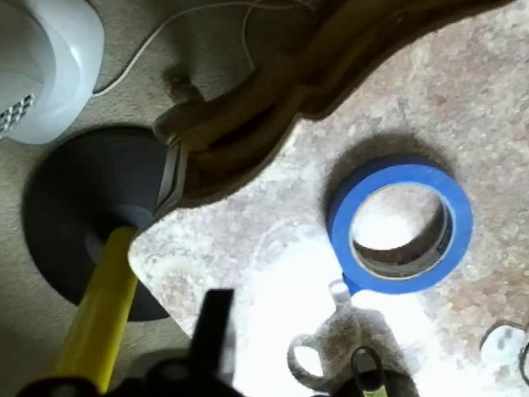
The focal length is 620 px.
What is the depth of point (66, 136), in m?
1.052
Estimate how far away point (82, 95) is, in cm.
100.6
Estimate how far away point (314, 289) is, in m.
0.514
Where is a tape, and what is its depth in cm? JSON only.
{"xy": [411, 275], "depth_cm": 48.5}
